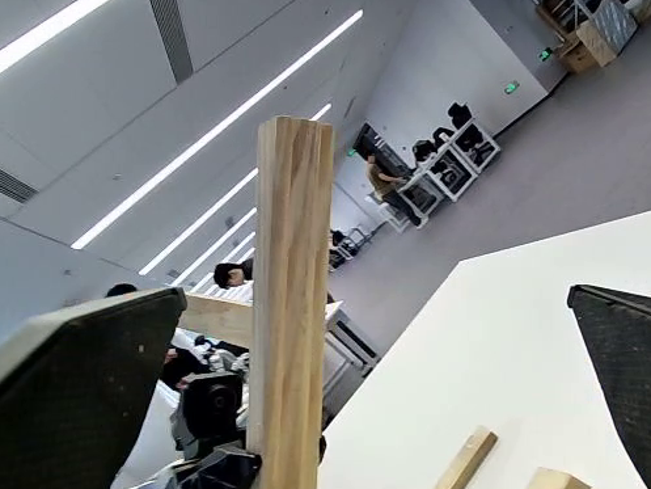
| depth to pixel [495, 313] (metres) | 0.557 |
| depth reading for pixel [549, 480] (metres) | 0.258 |
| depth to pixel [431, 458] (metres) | 0.423 |
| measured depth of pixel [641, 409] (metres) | 0.064 |
